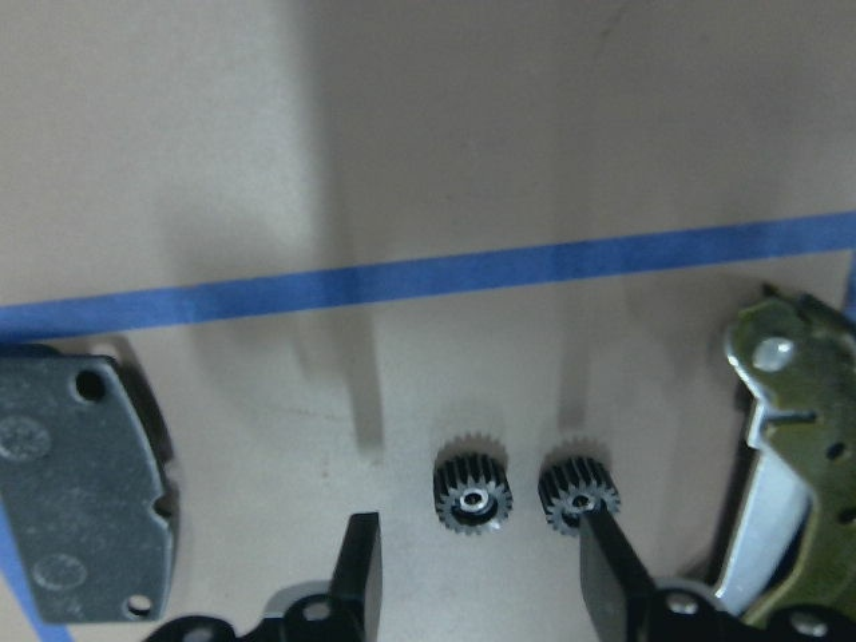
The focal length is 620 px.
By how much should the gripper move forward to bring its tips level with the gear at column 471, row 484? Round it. 1 cm
